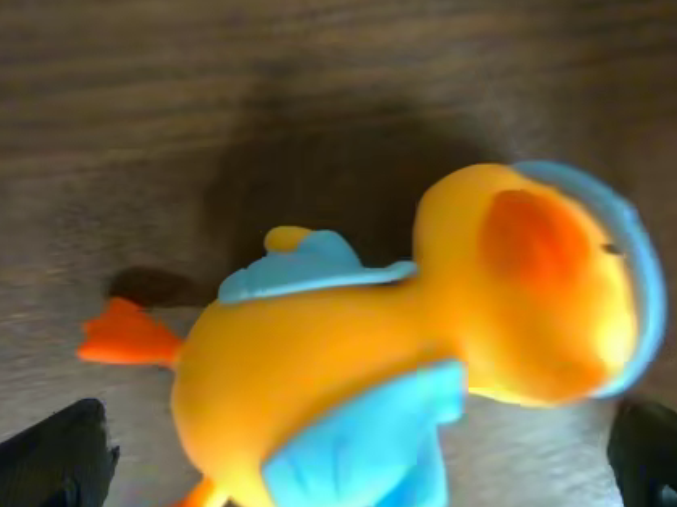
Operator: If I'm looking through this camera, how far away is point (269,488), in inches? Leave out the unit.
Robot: 3.6
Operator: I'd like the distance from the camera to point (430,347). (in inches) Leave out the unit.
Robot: 3.8
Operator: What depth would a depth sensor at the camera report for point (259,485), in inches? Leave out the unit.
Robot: 3.6
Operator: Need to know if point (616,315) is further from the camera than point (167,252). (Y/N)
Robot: N.
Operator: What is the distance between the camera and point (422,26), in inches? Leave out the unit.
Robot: 5.0
